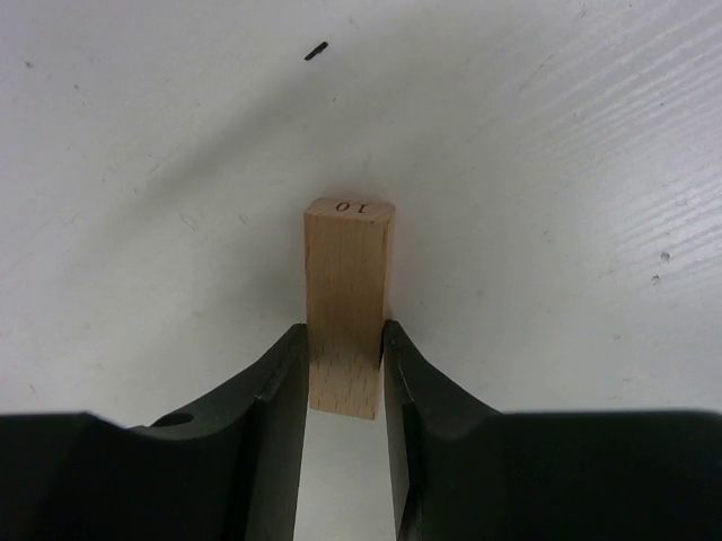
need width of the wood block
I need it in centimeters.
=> 2.4
